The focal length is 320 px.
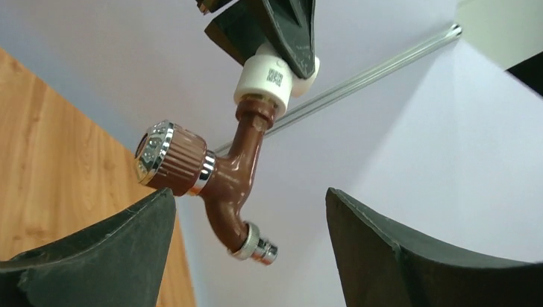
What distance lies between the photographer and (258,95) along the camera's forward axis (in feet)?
0.669

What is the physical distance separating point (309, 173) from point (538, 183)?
479 mm

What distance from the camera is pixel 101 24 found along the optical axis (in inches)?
23.50

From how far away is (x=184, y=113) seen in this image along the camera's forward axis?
0.821 meters

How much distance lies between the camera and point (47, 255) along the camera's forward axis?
0.237 ft

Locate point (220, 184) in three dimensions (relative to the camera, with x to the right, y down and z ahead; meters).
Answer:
(-0.029, 0.018, 0.180)

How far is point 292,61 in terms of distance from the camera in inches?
8.46

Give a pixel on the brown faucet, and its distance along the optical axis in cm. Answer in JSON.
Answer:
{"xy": [227, 176], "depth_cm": 18.3}

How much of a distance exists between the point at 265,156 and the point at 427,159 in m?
0.418

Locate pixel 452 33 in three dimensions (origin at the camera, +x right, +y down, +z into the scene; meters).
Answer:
(0.508, -0.339, 0.930)

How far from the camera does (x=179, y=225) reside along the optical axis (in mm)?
854

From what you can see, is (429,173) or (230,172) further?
(429,173)

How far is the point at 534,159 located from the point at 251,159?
30.04 inches

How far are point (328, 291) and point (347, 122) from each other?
0.450 m

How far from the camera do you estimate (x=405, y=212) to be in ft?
2.391

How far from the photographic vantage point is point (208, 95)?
81.1cm

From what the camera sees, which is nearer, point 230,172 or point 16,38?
point 230,172

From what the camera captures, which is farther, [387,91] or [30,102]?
[387,91]

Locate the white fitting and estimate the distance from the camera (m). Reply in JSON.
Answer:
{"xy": [272, 80], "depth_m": 0.205}
